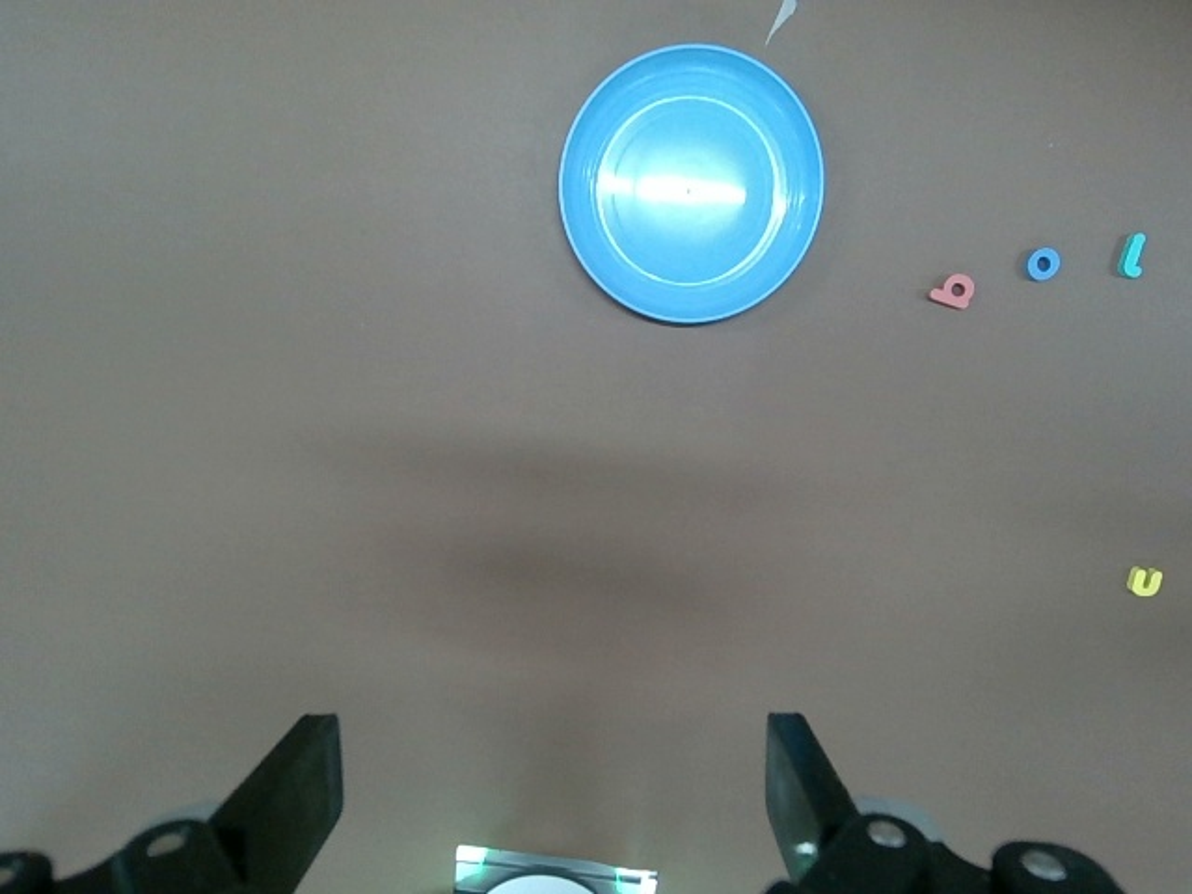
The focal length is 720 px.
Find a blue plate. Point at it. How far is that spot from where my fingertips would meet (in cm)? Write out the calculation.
Where the fingertips would meet: at (556, 727), depth ≈ 16.4 cm
Blue plate: at (693, 159), depth ≈ 54.5 cm
Forward = object depth - fingertip depth = 54.5 - 16.4 = 38.1 cm
Right of the fingertips ≈ 8.0 cm
Down from the fingertips ≈ -28.6 cm
Total distance = sqrt(forward^2 + right^2 + down^2) = sqrt(38.1^2 + 8.0^2 + (-28.6)^2) = 48.3 cm
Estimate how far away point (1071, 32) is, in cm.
53.4
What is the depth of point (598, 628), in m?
0.64
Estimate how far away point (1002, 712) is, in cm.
65.6
